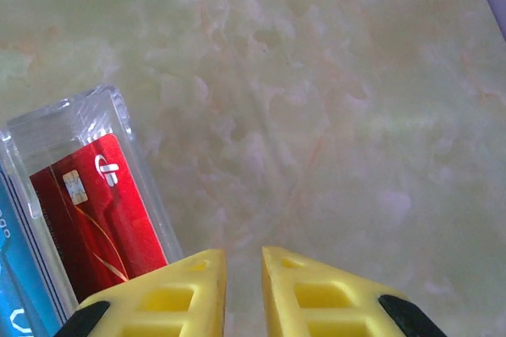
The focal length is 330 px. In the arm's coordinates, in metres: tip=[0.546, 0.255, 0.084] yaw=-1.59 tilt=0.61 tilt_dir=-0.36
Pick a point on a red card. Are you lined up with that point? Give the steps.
Red card: at (100, 218)
Where the gripper would land if lowered vertically: (211, 230)
Offset right in the image ≈ -0.043 m
Offset up in the image ≈ 0.011 m
Image right, in the arm's axes = (cos(yaw), sin(yaw)) = (cos(-1.59), sin(-1.59)) = (-0.019, -1.000)
Image up, in the arm's axes = (-sin(yaw), cos(yaw)) = (1.000, -0.019)
Move = offset right × image right + offset up × image up = -0.043 × (-0.019, -1.000) + 0.011 × (1.000, -0.019) = (0.012, 0.043) m
Target = tip + move = (0.546, 0.255) + (0.012, 0.043) = (0.558, 0.298) m
Length of the move = √(0.012² + 0.043²) = 0.045 m
Lined up (within 0.02 m)? 0.045 ≥ 0.02, so no
